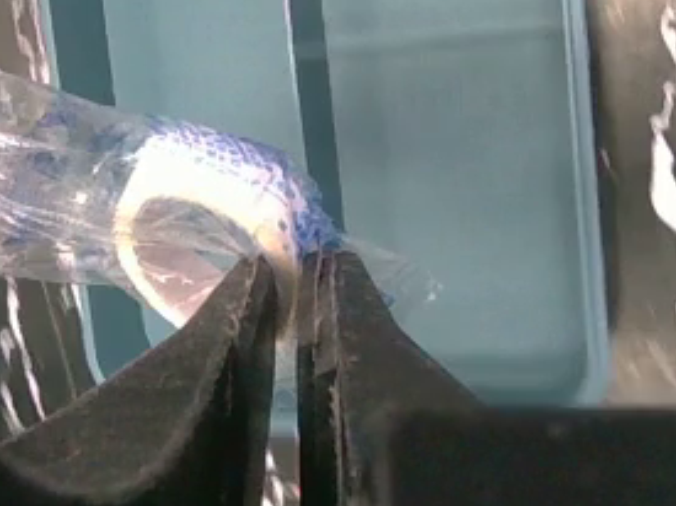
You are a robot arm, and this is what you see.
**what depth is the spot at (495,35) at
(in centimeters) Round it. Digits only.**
26

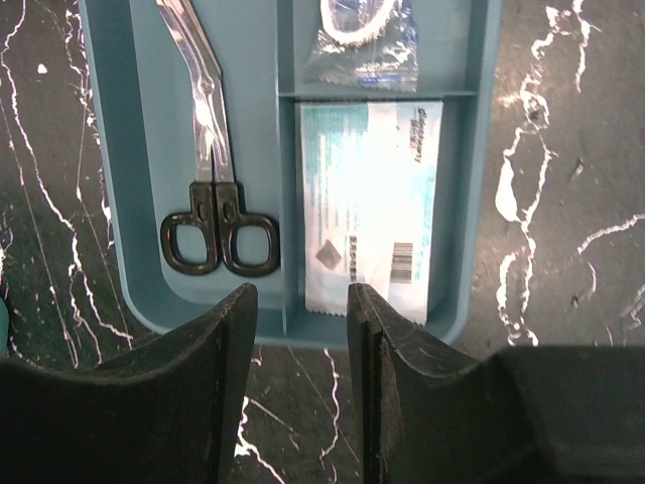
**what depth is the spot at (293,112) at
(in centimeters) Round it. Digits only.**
17

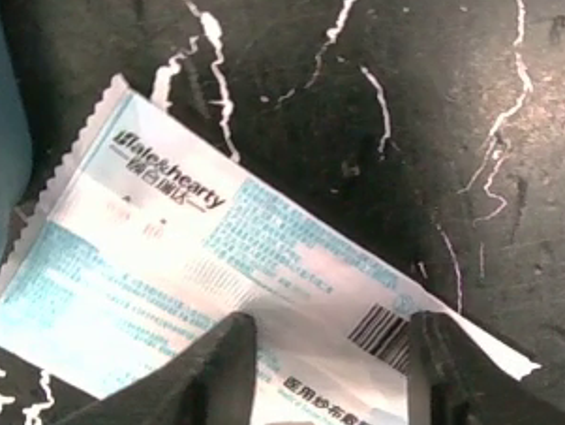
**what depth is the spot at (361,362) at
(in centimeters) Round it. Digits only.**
16

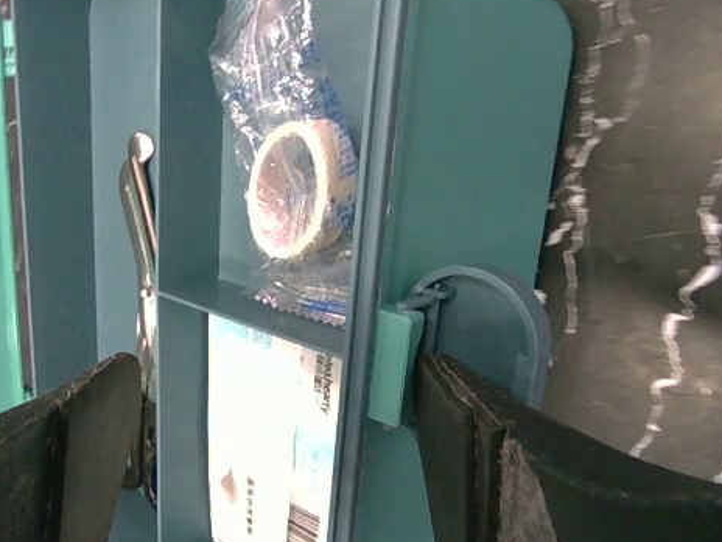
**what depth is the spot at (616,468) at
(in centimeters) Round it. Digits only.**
8

